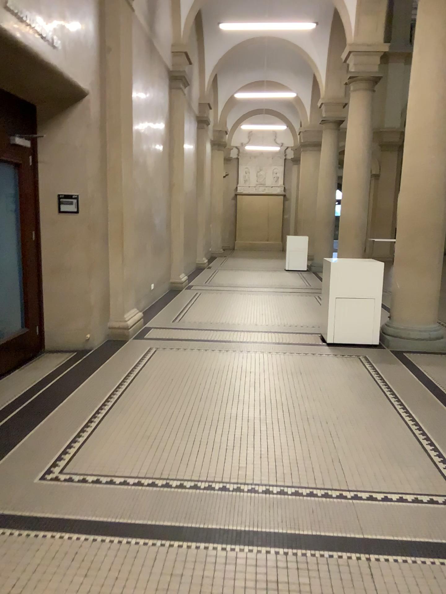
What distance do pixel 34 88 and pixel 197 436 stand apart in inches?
134

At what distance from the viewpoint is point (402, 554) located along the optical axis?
2219 millimetres

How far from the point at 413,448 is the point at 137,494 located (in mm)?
1813

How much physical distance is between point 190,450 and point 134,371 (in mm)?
1711

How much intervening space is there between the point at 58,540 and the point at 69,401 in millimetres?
1755

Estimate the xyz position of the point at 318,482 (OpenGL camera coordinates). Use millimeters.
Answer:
(532, -1058, -2785)

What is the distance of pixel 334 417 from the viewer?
3.69 metres

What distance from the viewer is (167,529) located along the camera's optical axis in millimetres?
2348

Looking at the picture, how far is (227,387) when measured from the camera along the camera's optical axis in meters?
4.31

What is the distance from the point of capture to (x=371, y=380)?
14.8 ft

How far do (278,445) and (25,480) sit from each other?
1.54 metres

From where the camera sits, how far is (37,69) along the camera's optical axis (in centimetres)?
407

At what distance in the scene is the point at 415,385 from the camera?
4395mm

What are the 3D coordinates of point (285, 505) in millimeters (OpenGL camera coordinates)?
(319, -1090, -2553)

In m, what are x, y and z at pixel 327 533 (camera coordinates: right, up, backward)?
(0.49, -1.13, -2.34)

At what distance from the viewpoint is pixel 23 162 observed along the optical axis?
4777 mm

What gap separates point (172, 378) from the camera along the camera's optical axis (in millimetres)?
4523

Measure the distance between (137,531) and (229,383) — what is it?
2174 millimetres
